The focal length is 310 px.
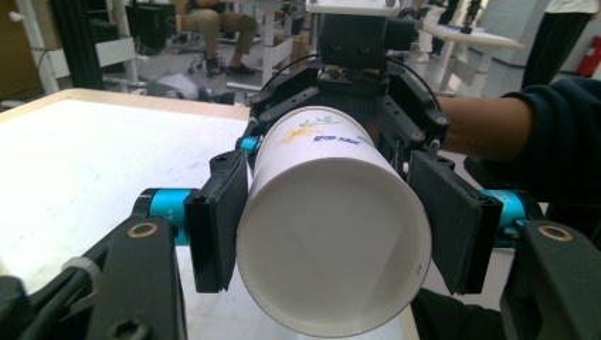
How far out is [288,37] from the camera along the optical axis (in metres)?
3.036

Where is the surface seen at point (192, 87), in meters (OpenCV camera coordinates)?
(-0.662, -0.504, 1.893)

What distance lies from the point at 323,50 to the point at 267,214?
148mm

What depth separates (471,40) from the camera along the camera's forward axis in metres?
2.439

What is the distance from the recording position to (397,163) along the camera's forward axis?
0.176 metres

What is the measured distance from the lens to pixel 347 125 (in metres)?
0.124

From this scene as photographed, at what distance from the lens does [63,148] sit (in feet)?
1.243

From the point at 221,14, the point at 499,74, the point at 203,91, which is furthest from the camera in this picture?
the point at 499,74

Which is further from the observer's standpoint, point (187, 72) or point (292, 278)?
point (187, 72)

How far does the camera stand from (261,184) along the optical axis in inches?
3.30

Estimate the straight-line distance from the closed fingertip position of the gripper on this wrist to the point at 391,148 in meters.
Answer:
0.096

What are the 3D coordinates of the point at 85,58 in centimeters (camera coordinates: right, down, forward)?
(-78.7, -40.5, 112.1)

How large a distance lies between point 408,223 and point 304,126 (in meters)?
0.055

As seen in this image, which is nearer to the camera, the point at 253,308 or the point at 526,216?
the point at 526,216

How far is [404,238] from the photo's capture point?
8.5 centimetres

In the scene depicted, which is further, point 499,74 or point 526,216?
point 499,74

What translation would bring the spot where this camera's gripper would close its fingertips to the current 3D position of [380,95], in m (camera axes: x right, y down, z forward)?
(0.044, -0.056, 0.093)

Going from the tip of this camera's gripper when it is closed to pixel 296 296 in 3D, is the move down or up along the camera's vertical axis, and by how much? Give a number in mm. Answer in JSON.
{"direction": "down", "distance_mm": 30}

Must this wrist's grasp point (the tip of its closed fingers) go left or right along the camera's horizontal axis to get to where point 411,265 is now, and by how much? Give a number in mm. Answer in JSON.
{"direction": "right", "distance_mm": 21}

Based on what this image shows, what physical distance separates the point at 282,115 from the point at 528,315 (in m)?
0.159

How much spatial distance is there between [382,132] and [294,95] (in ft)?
0.214

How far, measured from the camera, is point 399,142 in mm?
185

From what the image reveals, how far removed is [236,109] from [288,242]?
21.26 inches

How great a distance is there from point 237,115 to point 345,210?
50.5cm

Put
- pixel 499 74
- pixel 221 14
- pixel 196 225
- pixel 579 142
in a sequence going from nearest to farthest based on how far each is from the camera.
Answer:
pixel 196 225 < pixel 579 142 < pixel 221 14 < pixel 499 74

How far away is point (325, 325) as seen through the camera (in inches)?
3.47

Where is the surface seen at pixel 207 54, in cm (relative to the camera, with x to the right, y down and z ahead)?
(-84.9, -105.9, 283.6)
